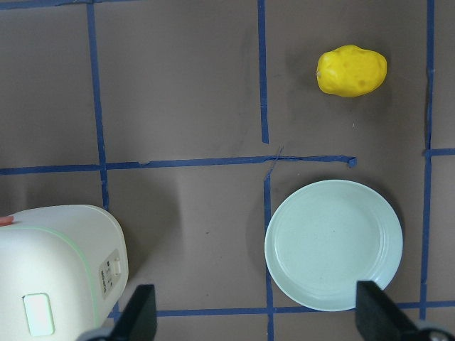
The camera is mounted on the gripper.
gripper lateral delta to the button ... left 203 mm
the button vert. offset from the gripper's centerline, wrist cam ... down 98 mm
viewer distance to the button ... 326 mm
